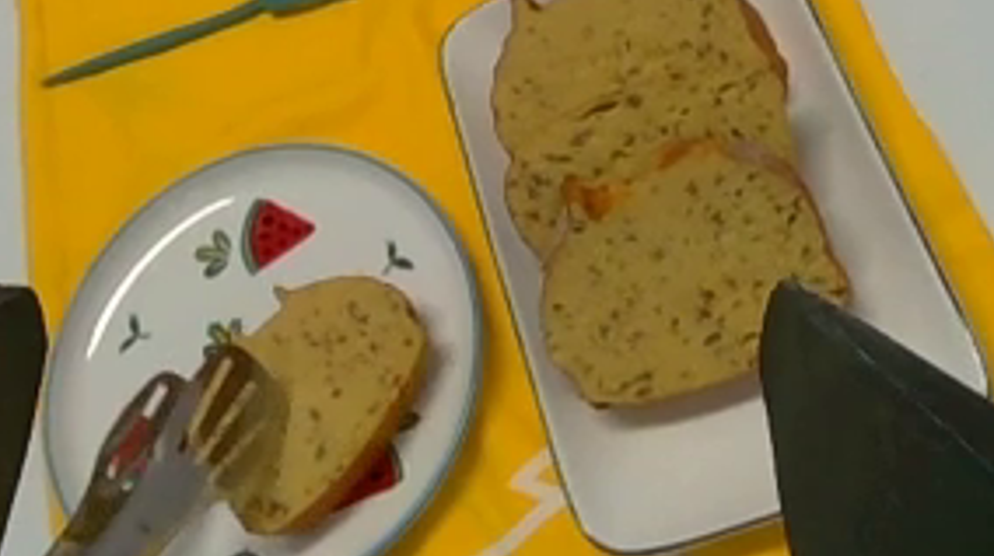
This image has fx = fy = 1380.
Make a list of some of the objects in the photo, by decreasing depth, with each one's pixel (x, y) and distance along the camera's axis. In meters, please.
bread slice: [348, 354]; 0.555 m
bread slice: [624, 138]; 0.528 m
bread slice: [663, 295]; 0.504 m

